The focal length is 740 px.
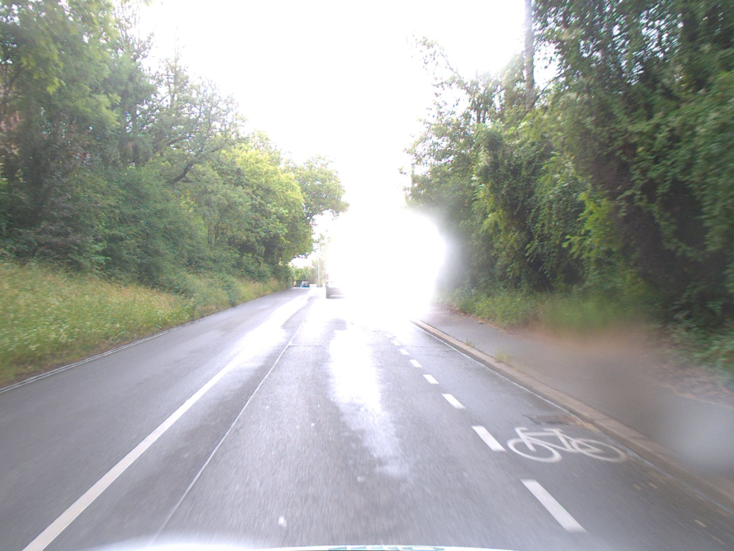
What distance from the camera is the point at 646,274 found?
1179cm

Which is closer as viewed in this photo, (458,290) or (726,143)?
(726,143)

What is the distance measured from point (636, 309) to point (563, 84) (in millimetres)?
4850

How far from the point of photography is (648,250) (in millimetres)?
10743

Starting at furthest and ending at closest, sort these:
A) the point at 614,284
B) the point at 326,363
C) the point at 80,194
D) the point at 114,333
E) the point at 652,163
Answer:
the point at 80,194 → the point at 114,333 → the point at 614,284 → the point at 326,363 → the point at 652,163

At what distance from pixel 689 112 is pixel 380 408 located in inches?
221

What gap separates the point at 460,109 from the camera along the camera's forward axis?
27.5 meters

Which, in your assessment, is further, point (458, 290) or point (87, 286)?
point (458, 290)

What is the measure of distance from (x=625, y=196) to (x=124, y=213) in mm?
19029

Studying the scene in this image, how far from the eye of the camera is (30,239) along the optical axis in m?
19.5

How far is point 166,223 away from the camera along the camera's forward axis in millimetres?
27603

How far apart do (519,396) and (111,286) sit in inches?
683

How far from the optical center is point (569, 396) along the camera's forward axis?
886 cm

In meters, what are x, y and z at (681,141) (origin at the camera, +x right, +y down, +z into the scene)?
(4.23, -1.71, 10.05)

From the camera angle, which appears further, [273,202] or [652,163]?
[273,202]

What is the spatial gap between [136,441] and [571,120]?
720 cm

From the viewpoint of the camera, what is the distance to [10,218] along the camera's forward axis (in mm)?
20523

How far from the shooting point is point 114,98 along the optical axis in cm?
2381

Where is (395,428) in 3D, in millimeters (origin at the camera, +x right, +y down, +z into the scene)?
(280, 1437, 7307)

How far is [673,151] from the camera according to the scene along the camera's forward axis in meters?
9.68

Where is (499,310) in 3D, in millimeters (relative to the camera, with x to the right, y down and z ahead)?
(3605, 905, 20237)

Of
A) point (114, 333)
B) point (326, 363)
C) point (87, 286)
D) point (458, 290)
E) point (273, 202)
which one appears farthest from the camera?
point (273, 202)

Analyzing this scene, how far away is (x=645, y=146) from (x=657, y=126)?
0.32 meters
